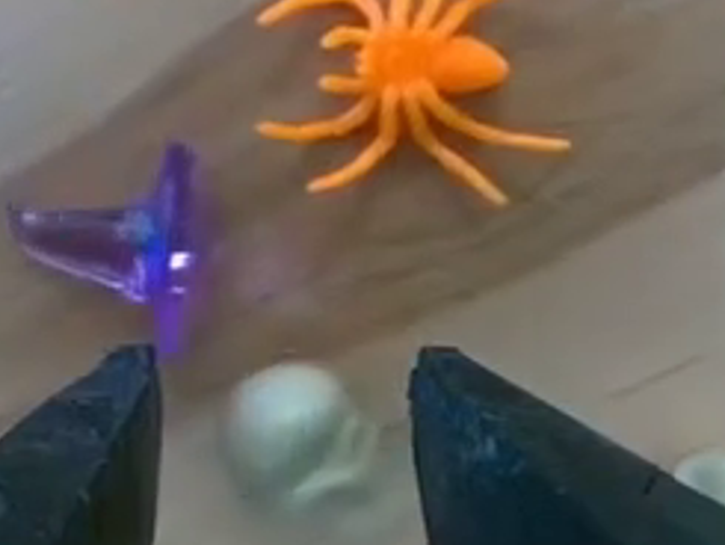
Q: How much more distant from the viewpoint is pixel (705, 353) than pixel (108, 451)?
a: 2.8 cm
b: 4.6 cm
A: b
Q: How much more distant from the viewpoint is pixel (451, 330) than pixel (477, 413)?
a: 2.7 cm
b: 1.5 cm
c: 4.8 cm
d: 0.8 cm
A: a
Q: What depth would a depth sensor at the camera report for pixel (637, 167)?
a: 22.5 cm
b: 5.6 cm
c: 11.2 cm
A: c
Q: Estimate the distance from the camera to pixel (563, 164).
a: 3.6 cm
b: 11.1 cm
c: 6.3 cm
A: b
Q: How much is the distance from pixel (563, 164) to pixel (637, 167)? (Unit: cm)
A: 0.8 cm
